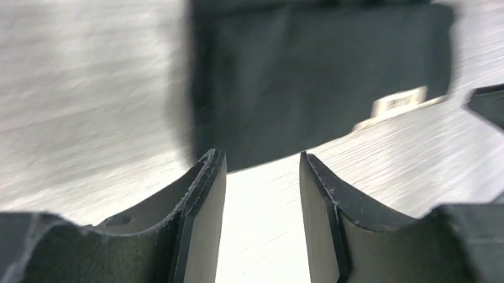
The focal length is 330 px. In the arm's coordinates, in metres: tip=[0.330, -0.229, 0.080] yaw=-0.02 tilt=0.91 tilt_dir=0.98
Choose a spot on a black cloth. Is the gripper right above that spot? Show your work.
Black cloth: pixel (317, 24)
Where the gripper would land: (205, 137)
Error right in the picture ~ 0.081 m
Error up in the picture ~ 0.071 m
Picture right, in the arm's axes = (cos(yaw), sin(yaw)) = (cos(-0.02), sin(-0.02)) = (1.000, -0.020)
Picture up, in the arm's axes = (-sin(yaw), cos(yaw)) = (0.020, 1.000)
Move = error right * picture right + error up * picture up = 0.081 * (1.000, -0.020) + 0.071 * (0.020, 1.000) = (0.082, 0.069) m
Target = tip + move = (0.330, -0.229) + (0.082, 0.069) = (0.412, -0.160) m
Distance to move = sqrt(0.082**2 + 0.069**2) = 0.107 m
Lined up (within 0.02 m)? 0.107 >= 0.02, so no
